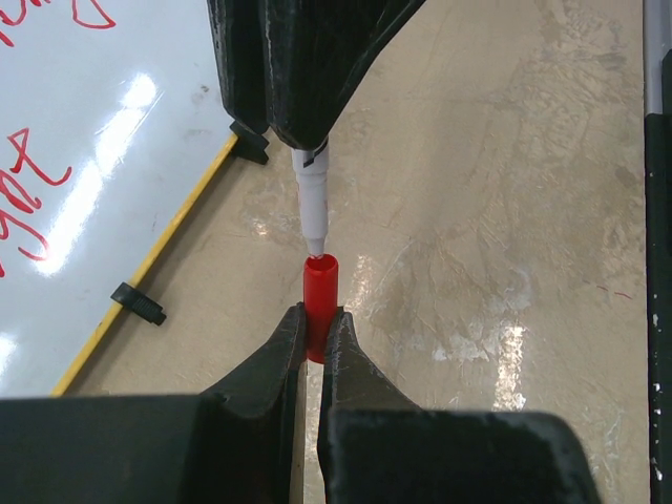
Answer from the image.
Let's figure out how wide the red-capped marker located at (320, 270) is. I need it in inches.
0.4in
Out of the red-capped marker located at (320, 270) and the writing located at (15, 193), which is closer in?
the red-capped marker
